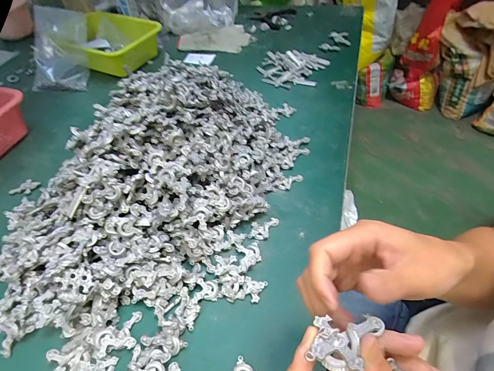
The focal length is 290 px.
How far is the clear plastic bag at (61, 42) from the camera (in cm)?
72.8
